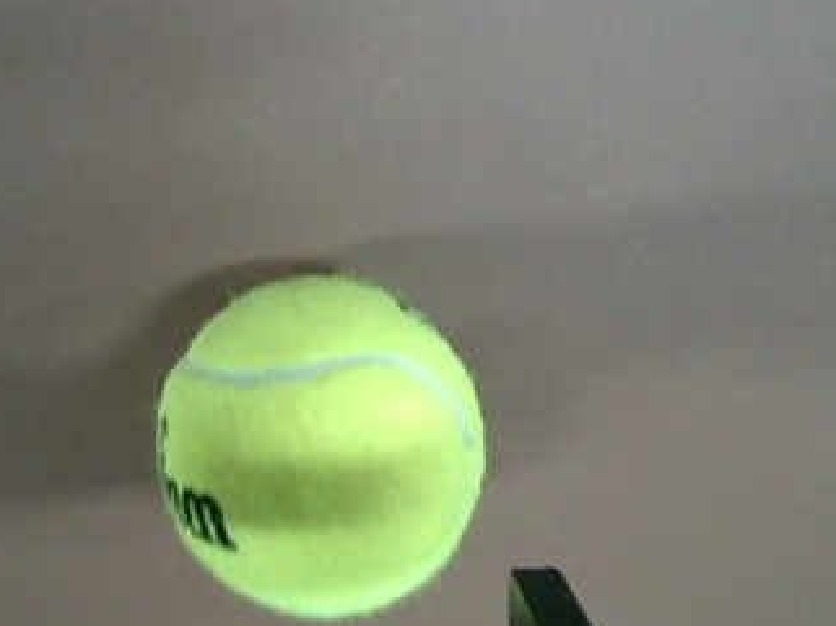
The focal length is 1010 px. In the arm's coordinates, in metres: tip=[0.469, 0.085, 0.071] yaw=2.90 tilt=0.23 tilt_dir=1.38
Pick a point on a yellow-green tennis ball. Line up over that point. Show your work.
Yellow-green tennis ball: at (318, 445)
Where the gripper would land: (219, 517)
Error right in the picture ≈ 0.018 m
Error up in the picture ≈ 0.016 m
Picture right, in the arm's axes = (cos(yaw), sin(yaw)) = (cos(2.90), sin(2.90)) = (-0.971, 0.239)
Picture up, in the arm's axes = (-sin(yaw), cos(yaw)) = (-0.239, -0.971)
Move = error right × picture right + error up × picture up = 0.018 × (-0.971, 0.239) + 0.016 × (-0.239, -0.971) = (-0.021, -0.011) m
New position = tip + move = (0.469, 0.085) + (-0.021, -0.011) = (0.448, 0.074) m
Distance to move = √((-0.021)² + (-0.011)²) = 0.024 m
Lined up already (within 0.02 m)? 0.024 ≥ 0.02, so no
